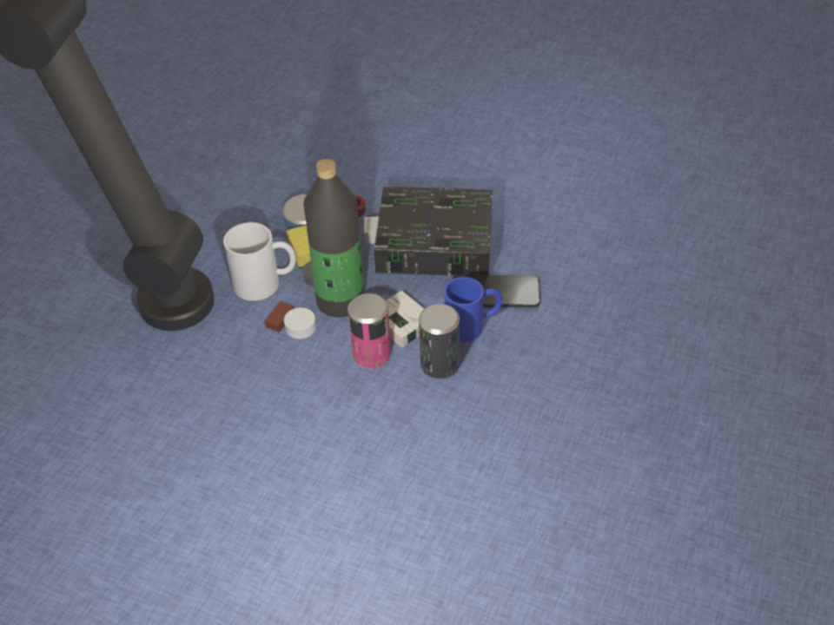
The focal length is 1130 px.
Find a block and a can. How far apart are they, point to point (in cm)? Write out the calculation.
Block: pixel (370, 229), depth ≈ 210.7 cm
Can: pixel (439, 341), depth ≈ 181.7 cm
Offset across the image ≈ 23.6 cm
Depth offset = 210.7 − 181.7 = 29.0 cm
Total distance = √(offset across the image² + depth offset²) = √(23.6² + 29.0²) = 37.4 cm
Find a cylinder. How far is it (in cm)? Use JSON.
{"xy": [300, 323], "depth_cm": 195.8}
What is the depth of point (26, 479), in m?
1.774
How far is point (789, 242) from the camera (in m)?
2.096
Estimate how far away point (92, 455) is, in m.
1.803
